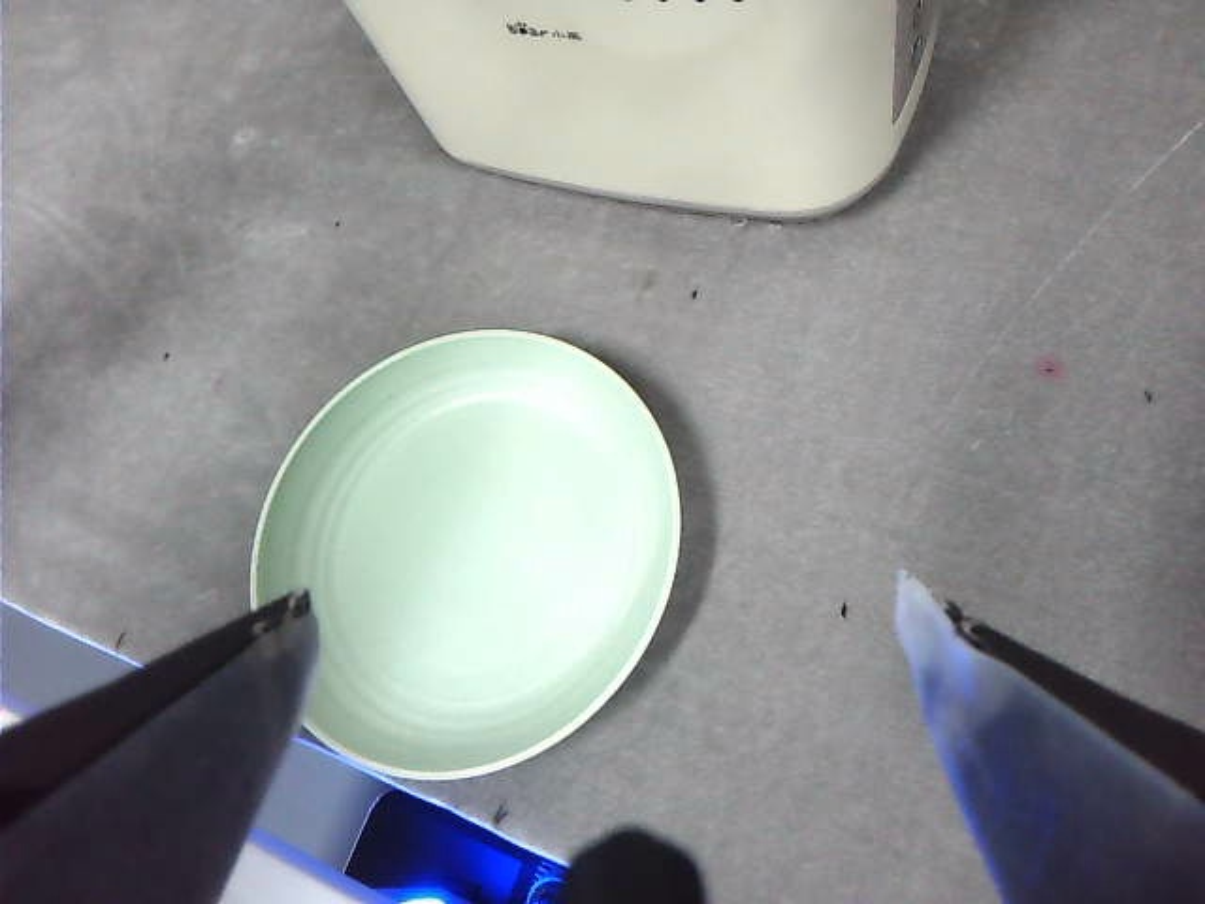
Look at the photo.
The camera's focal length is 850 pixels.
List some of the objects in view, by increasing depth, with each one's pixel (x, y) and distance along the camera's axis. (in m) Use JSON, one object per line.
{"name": "cream toaster", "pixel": [755, 108], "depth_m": 0.330}
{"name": "light green plate", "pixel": [481, 528], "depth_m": 0.388}

